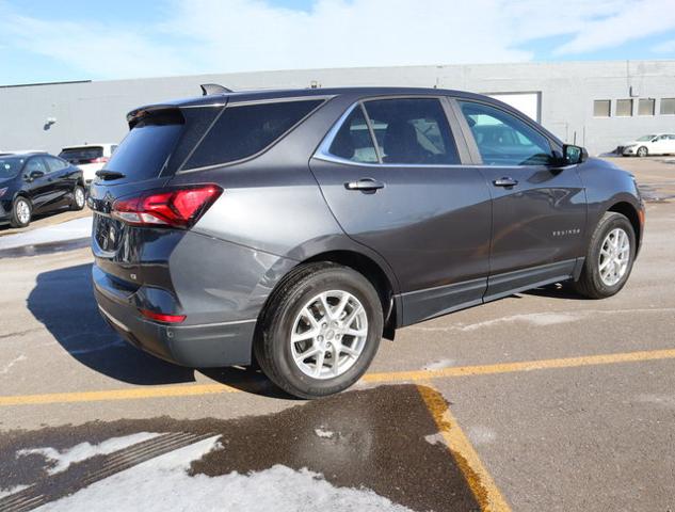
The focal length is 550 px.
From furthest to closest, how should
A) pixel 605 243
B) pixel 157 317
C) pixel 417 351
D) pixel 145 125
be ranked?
pixel 605 243 → pixel 417 351 → pixel 145 125 → pixel 157 317

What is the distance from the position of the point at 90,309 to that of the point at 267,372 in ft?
9.25

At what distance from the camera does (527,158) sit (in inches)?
169

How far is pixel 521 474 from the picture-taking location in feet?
8.25

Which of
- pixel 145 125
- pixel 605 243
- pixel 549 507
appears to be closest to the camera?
pixel 549 507

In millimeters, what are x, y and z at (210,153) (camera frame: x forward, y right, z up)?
(2928, -670, 543)

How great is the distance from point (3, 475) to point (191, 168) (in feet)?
5.65

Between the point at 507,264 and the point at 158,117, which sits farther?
the point at 507,264

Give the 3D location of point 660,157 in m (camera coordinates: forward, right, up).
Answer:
(33.56, 19.55, 5.97)

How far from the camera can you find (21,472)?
8.68 feet

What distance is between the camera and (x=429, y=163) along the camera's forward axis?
3.62 m

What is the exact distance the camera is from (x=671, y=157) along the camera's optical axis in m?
33.5

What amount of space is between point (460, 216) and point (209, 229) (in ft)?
5.61

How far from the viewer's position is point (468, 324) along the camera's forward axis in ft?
14.9

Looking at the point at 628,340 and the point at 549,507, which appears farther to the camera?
the point at 628,340

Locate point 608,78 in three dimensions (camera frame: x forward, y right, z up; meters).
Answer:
(37.12, 18.12, 11.88)

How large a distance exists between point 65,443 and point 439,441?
6.39 ft

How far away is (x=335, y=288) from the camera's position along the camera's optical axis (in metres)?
3.19

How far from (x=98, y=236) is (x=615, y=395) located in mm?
3252

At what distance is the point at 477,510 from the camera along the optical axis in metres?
2.28

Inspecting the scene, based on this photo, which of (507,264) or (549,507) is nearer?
(549,507)

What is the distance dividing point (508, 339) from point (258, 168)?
2357 millimetres

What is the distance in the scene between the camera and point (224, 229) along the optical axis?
9.26 feet
